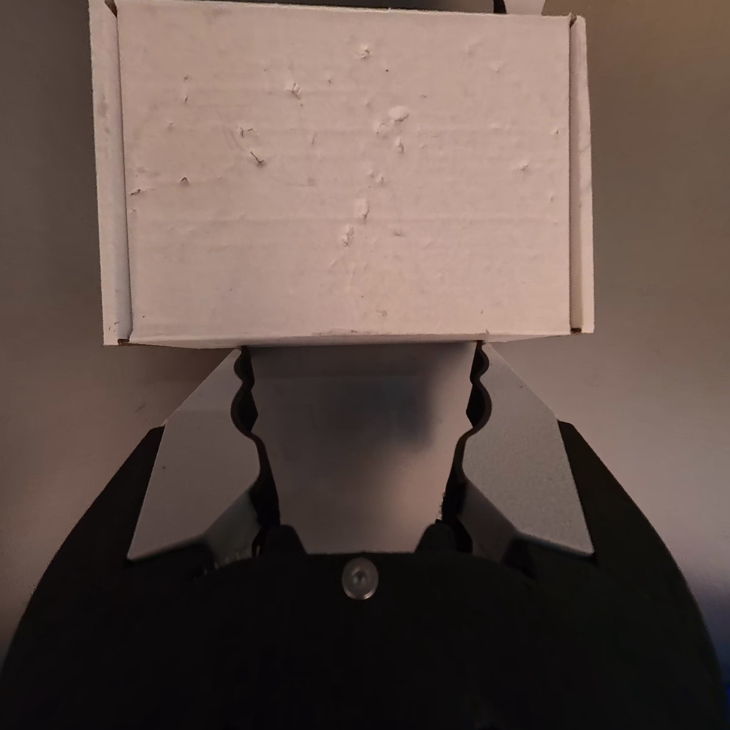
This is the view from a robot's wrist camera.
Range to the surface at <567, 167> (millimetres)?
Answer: about 102 millimetres
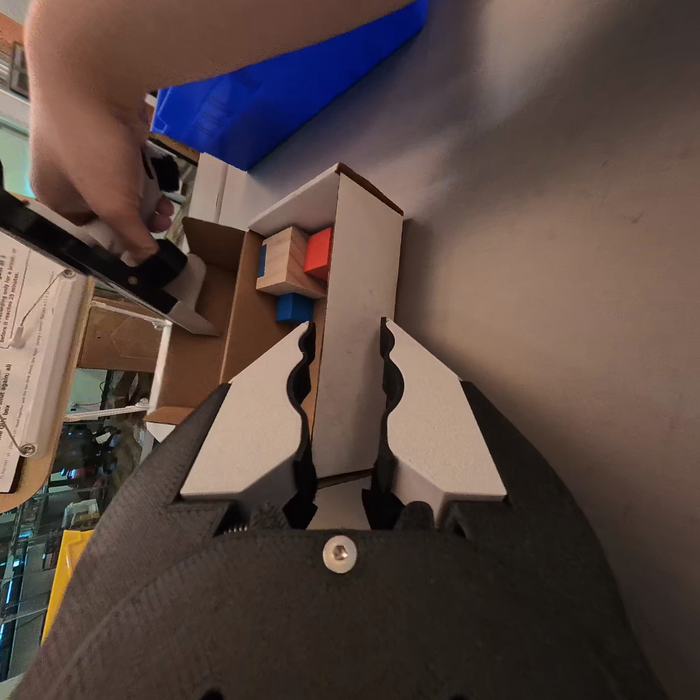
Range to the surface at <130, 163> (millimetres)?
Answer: about 177 millimetres
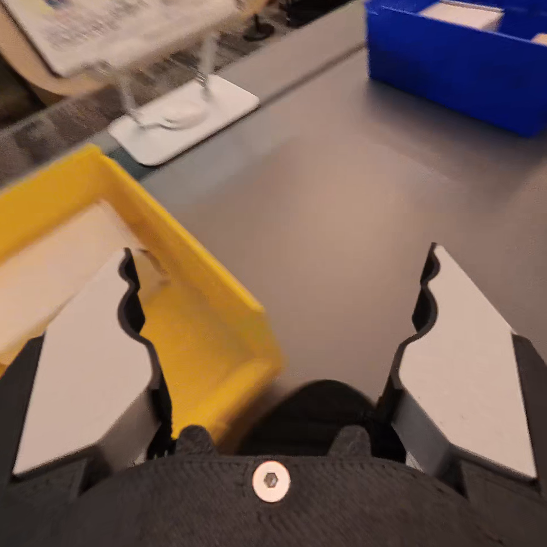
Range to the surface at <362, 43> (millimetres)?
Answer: about 573 millimetres
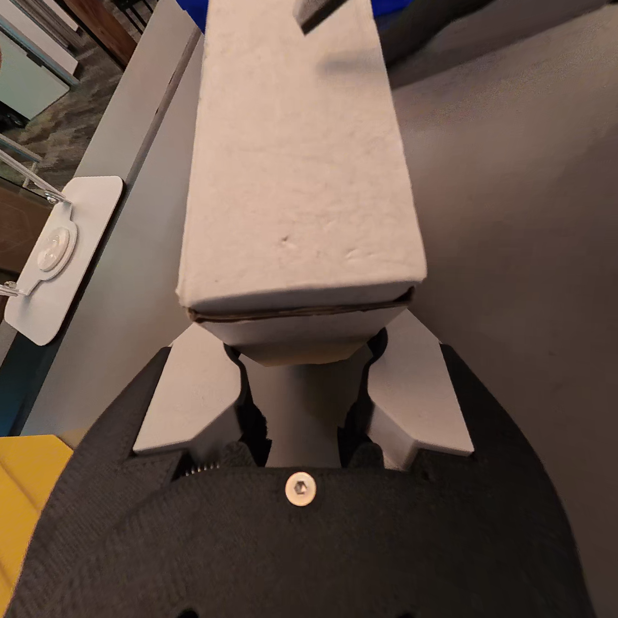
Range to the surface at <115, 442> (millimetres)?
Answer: about 62 millimetres
